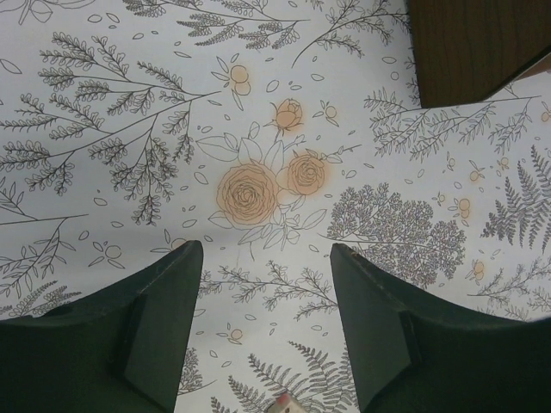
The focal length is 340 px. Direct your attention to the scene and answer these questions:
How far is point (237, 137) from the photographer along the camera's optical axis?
204mm

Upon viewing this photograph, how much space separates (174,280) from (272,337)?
14.3cm

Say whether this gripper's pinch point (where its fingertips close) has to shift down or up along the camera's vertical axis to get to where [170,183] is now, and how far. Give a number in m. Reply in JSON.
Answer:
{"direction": "up", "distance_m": 0.033}

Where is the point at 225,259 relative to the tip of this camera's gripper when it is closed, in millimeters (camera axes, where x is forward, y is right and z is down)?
(63, -26, 13)

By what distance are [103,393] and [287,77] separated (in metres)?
0.189

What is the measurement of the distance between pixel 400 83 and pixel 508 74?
0.224ft

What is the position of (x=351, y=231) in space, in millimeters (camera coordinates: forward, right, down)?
(239, 59, 15)

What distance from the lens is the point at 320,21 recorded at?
0.209 metres

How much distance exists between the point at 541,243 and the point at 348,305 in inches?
11.33

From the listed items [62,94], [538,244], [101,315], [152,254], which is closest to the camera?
[101,315]

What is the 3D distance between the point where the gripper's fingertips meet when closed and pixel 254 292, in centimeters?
8.2

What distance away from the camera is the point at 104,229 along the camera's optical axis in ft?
0.617

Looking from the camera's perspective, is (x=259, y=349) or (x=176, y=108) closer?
(x=176, y=108)

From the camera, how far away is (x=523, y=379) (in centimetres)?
4.3

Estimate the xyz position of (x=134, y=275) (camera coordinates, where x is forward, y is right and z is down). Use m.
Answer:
(0.102, -0.041, 0.020)

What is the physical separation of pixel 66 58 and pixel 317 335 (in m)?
0.229

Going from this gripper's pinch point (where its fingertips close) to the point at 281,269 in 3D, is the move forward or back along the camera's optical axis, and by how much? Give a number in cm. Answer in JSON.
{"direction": "forward", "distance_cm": 7.7}

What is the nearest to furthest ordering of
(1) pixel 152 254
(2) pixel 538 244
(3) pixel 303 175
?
(1) pixel 152 254 → (3) pixel 303 175 → (2) pixel 538 244

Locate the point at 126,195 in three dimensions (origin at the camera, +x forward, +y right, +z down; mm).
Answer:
(189, -80, -8)

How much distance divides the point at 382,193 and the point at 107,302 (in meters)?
0.204

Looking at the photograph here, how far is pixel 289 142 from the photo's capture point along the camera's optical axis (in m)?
0.214

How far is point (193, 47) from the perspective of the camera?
188 millimetres

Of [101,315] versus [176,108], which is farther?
[176,108]

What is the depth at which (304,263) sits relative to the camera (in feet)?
0.757

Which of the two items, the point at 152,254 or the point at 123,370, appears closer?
the point at 123,370

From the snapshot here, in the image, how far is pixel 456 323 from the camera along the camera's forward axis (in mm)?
64

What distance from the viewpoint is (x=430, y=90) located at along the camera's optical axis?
22.9 cm
